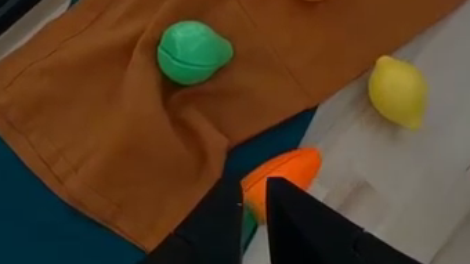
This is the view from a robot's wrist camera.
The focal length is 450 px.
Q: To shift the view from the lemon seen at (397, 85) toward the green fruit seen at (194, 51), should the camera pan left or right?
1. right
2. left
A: 2
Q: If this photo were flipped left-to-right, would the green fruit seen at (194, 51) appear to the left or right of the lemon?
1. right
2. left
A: 1
